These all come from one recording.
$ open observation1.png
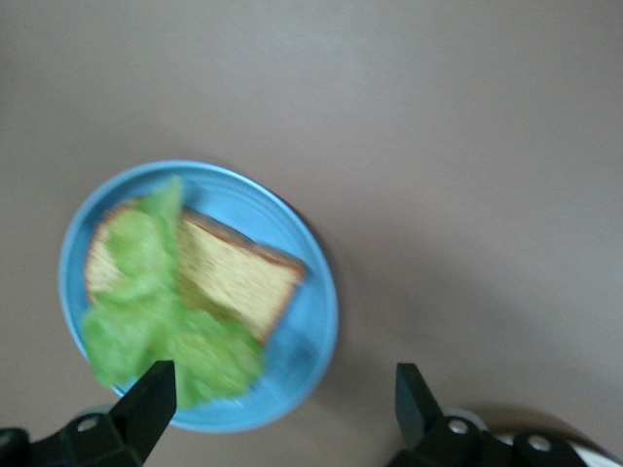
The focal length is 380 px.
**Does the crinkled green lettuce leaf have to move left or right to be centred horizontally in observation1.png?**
Right.

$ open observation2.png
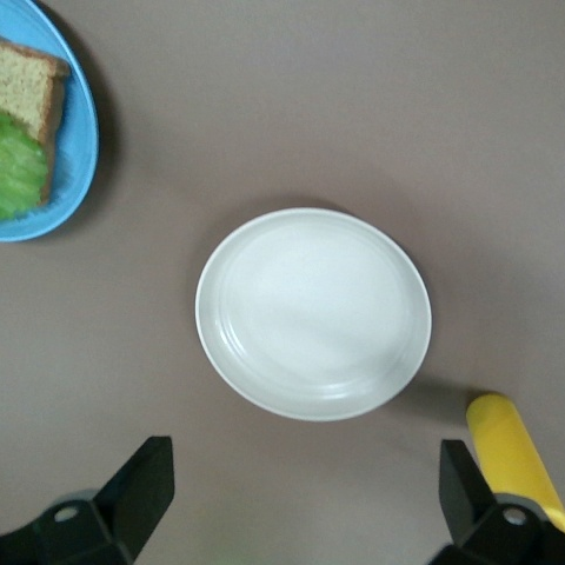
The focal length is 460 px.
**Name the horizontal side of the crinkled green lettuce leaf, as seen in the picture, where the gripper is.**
Right.

